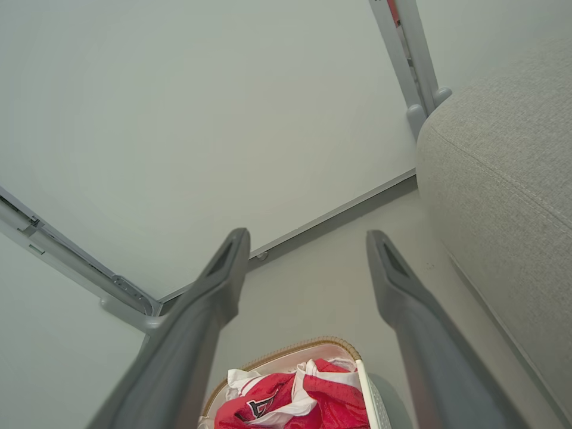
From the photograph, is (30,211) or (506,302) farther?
(30,211)

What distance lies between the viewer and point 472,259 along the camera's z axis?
13.81 inches

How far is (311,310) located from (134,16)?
2.399 ft

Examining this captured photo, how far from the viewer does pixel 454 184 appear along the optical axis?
34.6 cm

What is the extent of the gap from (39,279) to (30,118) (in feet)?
1.241

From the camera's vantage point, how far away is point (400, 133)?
731mm

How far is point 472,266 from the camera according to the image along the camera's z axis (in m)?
0.362

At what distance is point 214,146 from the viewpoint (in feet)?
2.414

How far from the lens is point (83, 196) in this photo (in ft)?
2.615

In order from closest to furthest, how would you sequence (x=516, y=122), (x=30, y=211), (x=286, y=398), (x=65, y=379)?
(x=516, y=122) → (x=286, y=398) → (x=65, y=379) → (x=30, y=211)

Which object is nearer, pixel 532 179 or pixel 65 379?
pixel 532 179

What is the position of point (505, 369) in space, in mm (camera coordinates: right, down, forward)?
(346, 244, 415)

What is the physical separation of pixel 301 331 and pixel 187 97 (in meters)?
0.603

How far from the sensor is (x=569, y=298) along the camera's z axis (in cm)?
20.1

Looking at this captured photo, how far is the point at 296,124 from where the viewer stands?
71.3cm

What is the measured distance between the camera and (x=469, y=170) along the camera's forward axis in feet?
1.053

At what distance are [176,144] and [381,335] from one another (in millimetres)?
641

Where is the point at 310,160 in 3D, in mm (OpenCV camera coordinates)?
(63, -140, 762)

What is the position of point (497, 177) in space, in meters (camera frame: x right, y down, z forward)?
(0.211, -0.038, 0.281)

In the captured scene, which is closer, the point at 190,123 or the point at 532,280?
the point at 532,280

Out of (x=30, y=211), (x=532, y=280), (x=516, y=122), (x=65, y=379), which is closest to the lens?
(x=532, y=280)

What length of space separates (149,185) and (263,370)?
0.554 metres

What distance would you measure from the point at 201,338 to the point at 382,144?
75.5cm
